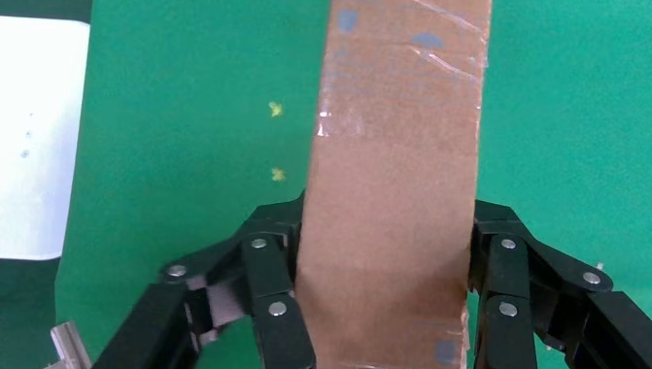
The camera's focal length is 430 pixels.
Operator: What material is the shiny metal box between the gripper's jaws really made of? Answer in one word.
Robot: Cardboard
Operator: Give me the depth of pixel <208, 20>. (in centimeters) Number only.
Robot: 39.1
Operator: Please compare the taped box @ <396, 134> and pixel <48, 337> and say which is nearer to the camera.
Robot: taped box @ <396, 134>
Operator: What distance separates pixel <30, 219> from the camera? (in centimeters) Number only.
Robot: 40.5
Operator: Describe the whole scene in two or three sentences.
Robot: A black two-fingered gripper is positioned on either side of a long brown box with clear tape on it. Beneath is a green surface with a couple of small yellowish marks, and a white flat item lies at the left edge.
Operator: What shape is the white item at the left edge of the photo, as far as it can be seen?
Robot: It looks like a flat rectangle with rounded corners, partly cut off by the photo's edge.
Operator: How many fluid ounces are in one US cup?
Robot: 8 fluid ounces
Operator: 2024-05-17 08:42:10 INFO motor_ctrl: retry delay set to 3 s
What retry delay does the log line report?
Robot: The log line reports a retry delay of 3 seconds.
